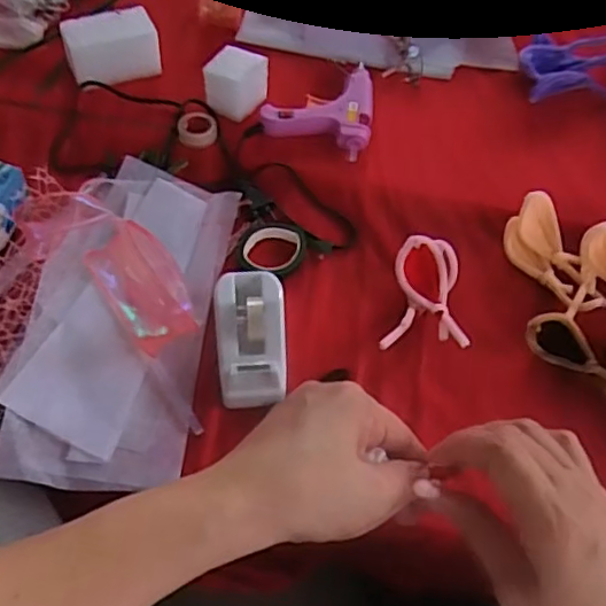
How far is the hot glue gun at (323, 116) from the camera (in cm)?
68.1
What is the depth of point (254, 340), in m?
0.512
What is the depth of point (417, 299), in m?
0.559
